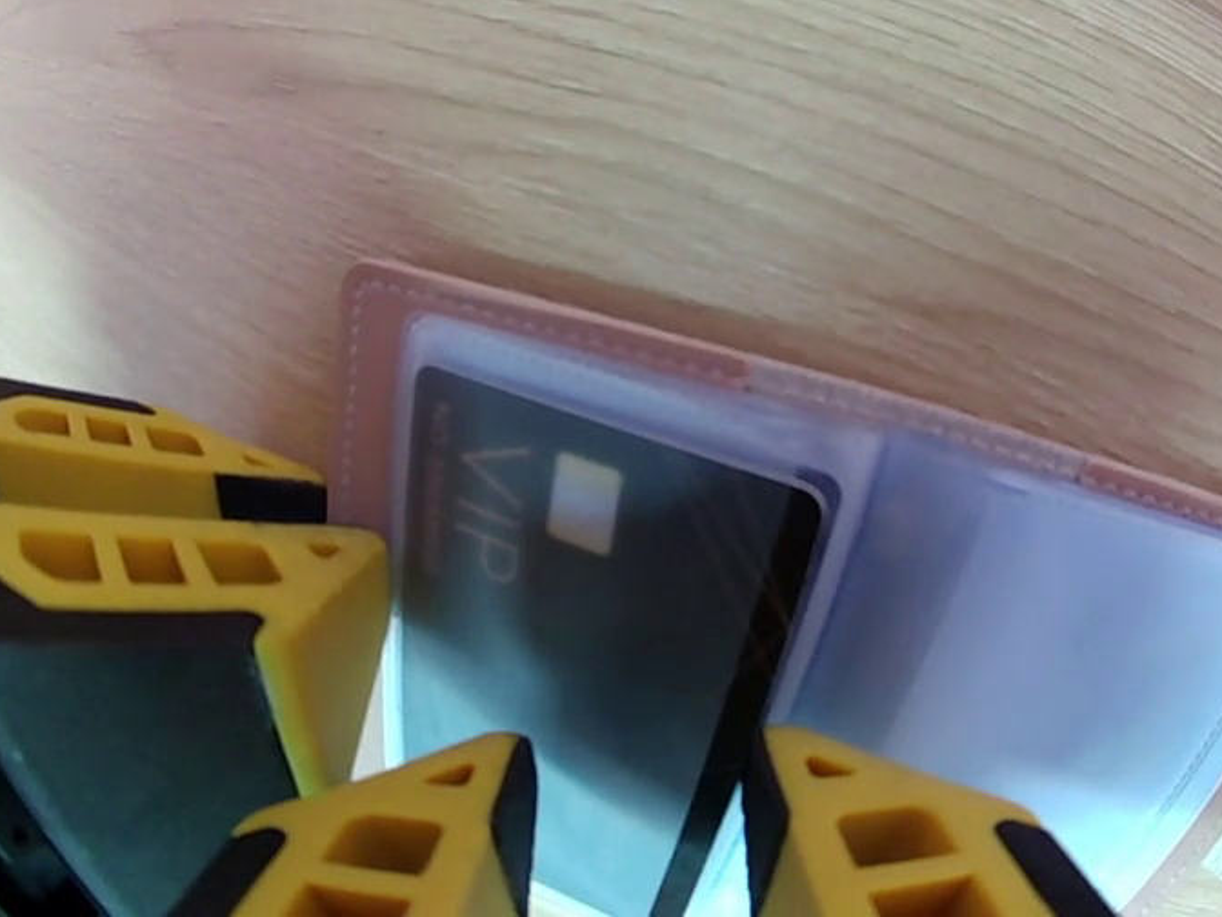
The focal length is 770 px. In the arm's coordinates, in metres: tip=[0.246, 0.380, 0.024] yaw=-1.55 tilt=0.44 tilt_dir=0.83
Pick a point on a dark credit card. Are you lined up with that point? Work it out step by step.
Dark credit card: pixel (606, 594)
Going straight down, the gripper lands at: (653, 746)
Gap right in the image ≈ -0.006 m
Gap up in the image ≈ 0.022 m
Image right, in the arm's axes = (cos(yaw), sin(yaw)) = (cos(-1.55), sin(-1.55)) = (0.021, -1.000)
Image up, in the arm's axes = (-sin(yaw), cos(yaw)) = (1.000, 0.021)
Move = gap right × image right + gap up × image up = -0.006 × (0.021, -1.000) + 0.022 × (1.000, 0.021) = (0.022, 0.006) m
Target = tip + move = (0.246, 0.380) + (0.022, 0.006) = (0.268, 0.386) m
Length of the move = √(0.022² + 0.006²) = 0.023 m
Lined up (within 0.02 m)? 0.023 ≥ 0.02, so no
